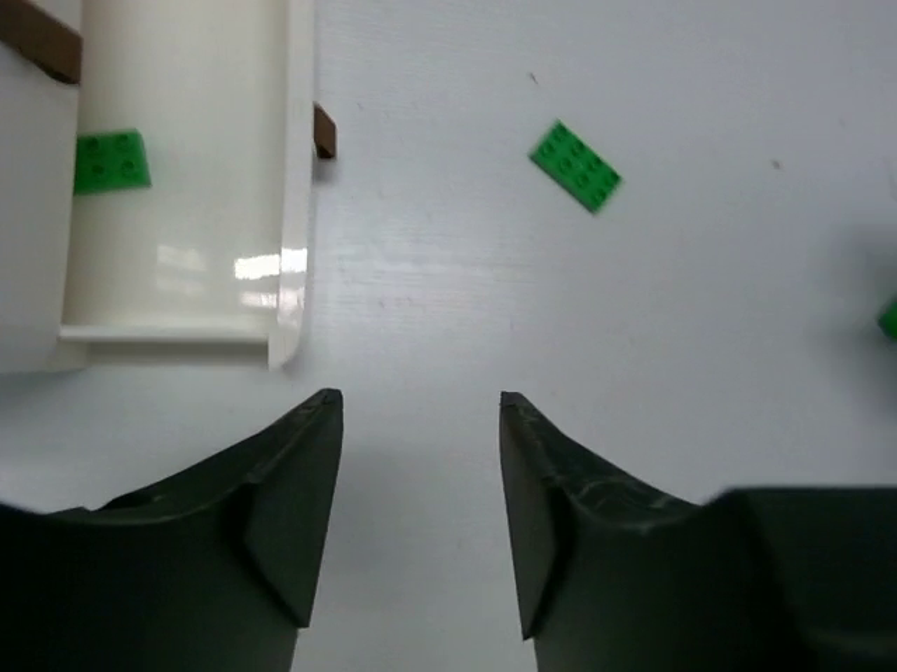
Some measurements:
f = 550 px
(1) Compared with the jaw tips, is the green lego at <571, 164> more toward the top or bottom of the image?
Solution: Top.
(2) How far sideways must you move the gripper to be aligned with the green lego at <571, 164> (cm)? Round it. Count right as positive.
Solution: 10
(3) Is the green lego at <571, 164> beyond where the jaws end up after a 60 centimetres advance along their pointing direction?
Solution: No.
